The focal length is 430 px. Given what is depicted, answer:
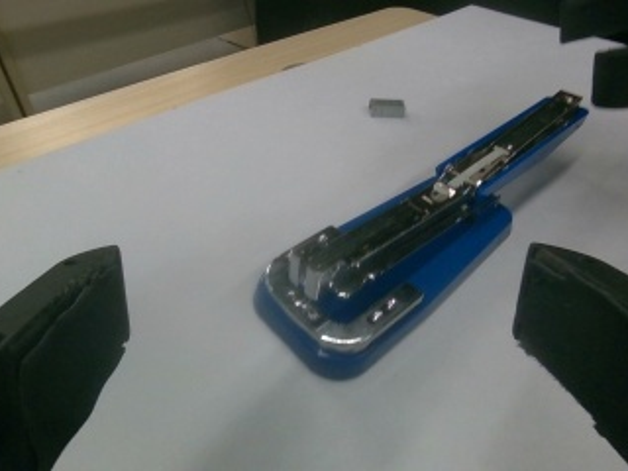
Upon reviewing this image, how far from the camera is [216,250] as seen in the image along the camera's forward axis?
0.671ft

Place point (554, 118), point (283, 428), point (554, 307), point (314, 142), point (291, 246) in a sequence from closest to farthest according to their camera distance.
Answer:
point (554, 307) → point (283, 428) → point (291, 246) → point (554, 118) → point (314, 142)

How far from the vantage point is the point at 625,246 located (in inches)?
8.95

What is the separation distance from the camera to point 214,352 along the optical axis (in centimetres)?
16.5

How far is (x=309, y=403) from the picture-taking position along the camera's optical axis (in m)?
0.154

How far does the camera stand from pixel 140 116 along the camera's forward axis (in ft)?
1.100

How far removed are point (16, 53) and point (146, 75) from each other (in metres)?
0.412

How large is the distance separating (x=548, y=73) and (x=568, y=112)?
0.528 feet

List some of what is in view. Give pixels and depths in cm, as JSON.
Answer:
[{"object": "stapler", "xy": [381, 281], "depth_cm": 17.1}]

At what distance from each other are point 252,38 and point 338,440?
1802 millimetres

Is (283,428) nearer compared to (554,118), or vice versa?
(283,428)

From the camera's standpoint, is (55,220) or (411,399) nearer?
(411,399)

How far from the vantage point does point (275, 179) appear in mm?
248

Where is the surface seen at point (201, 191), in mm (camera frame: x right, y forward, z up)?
(-64, 236, 25)

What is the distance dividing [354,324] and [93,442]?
3.90 inches

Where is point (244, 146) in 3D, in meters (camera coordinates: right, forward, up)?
(-0.045, 0.272, 0.057)

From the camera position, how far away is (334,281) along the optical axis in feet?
0.519

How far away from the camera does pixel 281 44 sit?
0.458 m
